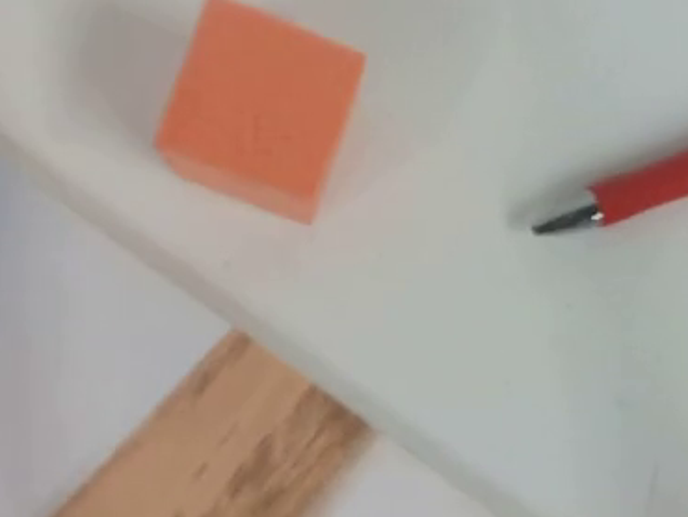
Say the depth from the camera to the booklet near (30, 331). The booklet near (30, 331) is at a depth of 26.4 cm.
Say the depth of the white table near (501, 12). The white table near (501, 12) is at a depth of 28.0 cm.
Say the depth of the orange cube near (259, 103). The orange cube near (259, 103) is at a depth of 24.8 cm.
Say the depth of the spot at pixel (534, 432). The spot at pixel (534, 432) is at a depth of 27.3 cm.
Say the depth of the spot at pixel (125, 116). The spot at pixel (125, 116) is at a depth of 27.0 cm.
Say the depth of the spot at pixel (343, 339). The spot at pixel (343, 339) is at a depth of 27.1 cm.
